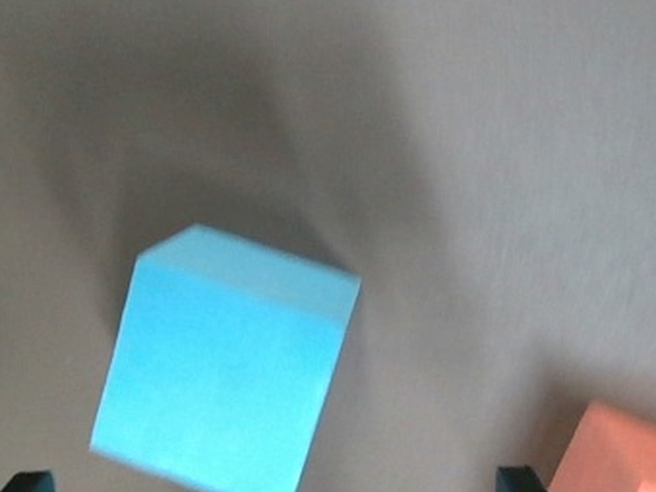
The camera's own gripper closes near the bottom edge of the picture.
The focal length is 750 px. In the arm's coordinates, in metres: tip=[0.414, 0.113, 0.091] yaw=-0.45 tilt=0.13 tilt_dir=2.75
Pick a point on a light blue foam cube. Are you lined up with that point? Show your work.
Light blue foam cube: pixel (231, 334)
Where the gripper would land: (305, 407)
Gap right in the picture ≈ -0.020 m
Gap up in the picture ≈ 0.020 m
Picture right, in the arm's axes = (cos(yaw), sin(yaw)) = (cos(-0.45), sin(-0.45)) = (0.900, -0.435)
Picture up, in the arm's axes = (-sin(yaw), cos(yaw)) = (0.435, 0.900)
Move = gap right × picture right + gap up × picture up = -0.020 × (0.900, -0.435) + 0.020 × (0.435, 0.900) = (-0.009, 0.027) m
Target = tip + move = (0.414, 0.113) + (-0.009, 0.027) = (0.405, 0.140) m
Length of the move = √((-0.009)² + 0.027²) = 0.028 m
Lined up (within 0.02 m)? 0.028 ≥ 0.02, so no
